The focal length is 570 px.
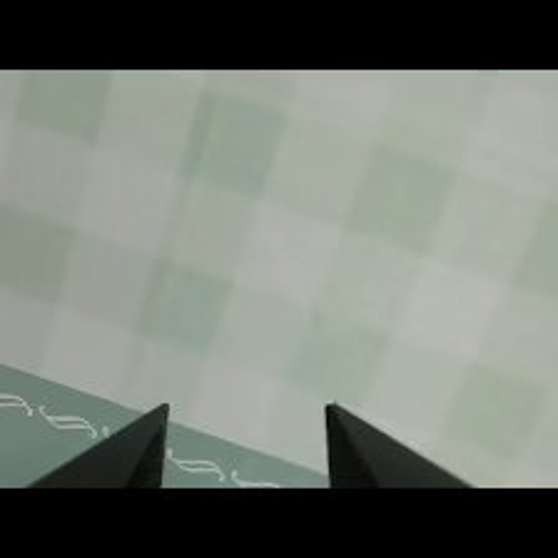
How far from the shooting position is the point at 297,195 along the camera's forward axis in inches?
10.21

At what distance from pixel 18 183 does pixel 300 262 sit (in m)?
0.139

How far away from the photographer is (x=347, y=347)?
271 mm

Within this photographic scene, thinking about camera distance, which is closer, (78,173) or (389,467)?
(389,467)

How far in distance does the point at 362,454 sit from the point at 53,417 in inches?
7.63

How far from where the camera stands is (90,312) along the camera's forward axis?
0.924 ft

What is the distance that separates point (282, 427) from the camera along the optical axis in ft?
0.929

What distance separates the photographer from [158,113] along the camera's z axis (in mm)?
257

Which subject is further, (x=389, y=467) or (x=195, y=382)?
(x=195, y=382)

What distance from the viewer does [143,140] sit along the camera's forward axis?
0.261 m

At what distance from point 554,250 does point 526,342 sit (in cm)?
4.3

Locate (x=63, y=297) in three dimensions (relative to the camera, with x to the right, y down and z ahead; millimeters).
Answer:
(-88, -6, 281)

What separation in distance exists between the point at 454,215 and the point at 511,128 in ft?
0.138

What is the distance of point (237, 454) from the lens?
0.289 meters

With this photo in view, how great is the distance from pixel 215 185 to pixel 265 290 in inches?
2.12

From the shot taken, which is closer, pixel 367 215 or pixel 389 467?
pixel 389 467

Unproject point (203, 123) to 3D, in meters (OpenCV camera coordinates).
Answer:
(-0.017, -0.084, 0.256)

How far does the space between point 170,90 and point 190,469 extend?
0.604 ft

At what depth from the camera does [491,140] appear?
24.6 cm

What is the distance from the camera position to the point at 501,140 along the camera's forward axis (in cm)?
24.6

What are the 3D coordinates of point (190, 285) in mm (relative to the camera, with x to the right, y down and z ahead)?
(-25, -12, 274)
